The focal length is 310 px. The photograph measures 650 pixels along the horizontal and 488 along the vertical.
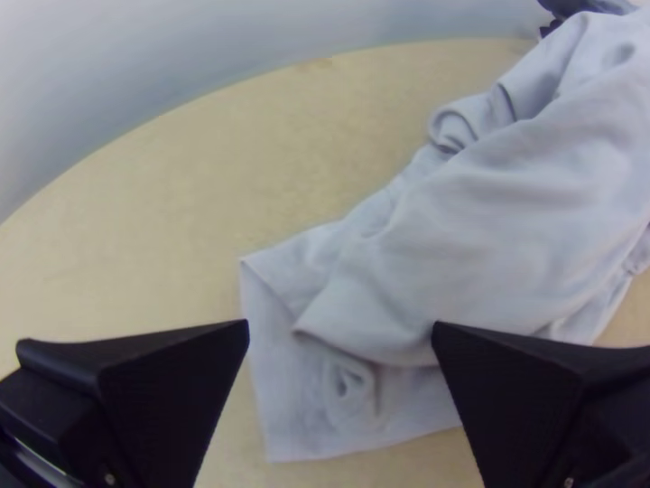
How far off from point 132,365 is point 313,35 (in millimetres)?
466

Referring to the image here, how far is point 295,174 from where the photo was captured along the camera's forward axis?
223mm

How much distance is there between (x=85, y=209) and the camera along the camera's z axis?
8.96 inches

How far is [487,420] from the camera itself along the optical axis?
0.066m

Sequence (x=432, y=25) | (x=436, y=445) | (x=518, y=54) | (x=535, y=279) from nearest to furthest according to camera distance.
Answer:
(x=535, y=279) < (x=436, y=445) < (x=518, y=54) < (x=432, y=25)

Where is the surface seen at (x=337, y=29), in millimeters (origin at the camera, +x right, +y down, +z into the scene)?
(14, -319, 383)

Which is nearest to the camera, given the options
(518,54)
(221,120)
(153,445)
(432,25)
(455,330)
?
(153,445)

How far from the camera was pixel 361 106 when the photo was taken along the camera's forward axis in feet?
0.844

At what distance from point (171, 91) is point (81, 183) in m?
0.193

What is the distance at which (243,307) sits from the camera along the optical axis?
177 millimetres

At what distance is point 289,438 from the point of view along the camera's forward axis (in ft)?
0.466

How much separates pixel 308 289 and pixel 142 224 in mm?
146

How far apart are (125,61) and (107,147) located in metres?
0.136

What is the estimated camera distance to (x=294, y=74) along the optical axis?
0.289 metres

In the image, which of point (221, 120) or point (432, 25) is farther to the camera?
point (432, 25)

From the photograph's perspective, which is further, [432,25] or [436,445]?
[432,25]

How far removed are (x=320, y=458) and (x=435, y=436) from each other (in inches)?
2.46

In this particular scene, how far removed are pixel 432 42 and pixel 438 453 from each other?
424 mm

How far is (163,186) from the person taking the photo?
0.228m

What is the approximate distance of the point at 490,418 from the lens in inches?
2.53

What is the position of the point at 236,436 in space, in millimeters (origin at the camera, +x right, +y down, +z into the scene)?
(-50, 105, 143)

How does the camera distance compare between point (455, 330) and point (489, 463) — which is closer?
point (489, 463)

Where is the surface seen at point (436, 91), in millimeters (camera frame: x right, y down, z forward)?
(108, -151, 266)
